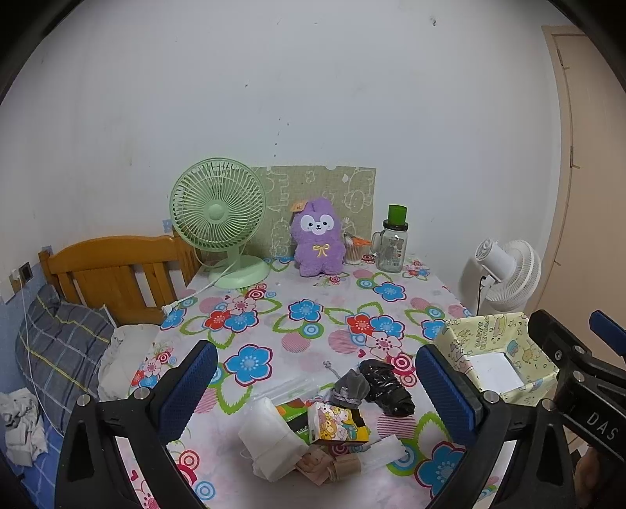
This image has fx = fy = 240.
Which way could the green fan slide in the image and risk hitting the cartoon-printed packet located at column 339, row 425, left or right? right
With only the camera's flash lighting them and equally reflective surfaces, which should I tell someone will look dimmer, the purple plush toy or the white soft pack? the purple plush toy
Which side of the grey cloth pouch, left or right in the image, would need padding to protect it from a sideways knock against the green fan? left
Suppose a robot must pull the wooden bed headboard located at column 117, row 270, not push it, so it lines up with the image centre. Which side of the wooden bed headboard located at column 117, row 270 should the gripper hold, right or left? right
In 'the cartoon-printed packet located at column 339, row 425 is ___ the camera than the green fan', which phrase, farther from or closer to, would make the sentence wrong? farther from
When a scanner sweeps this picture from top to bottom, does it reach the purple plush toy later than the white soft pack? no
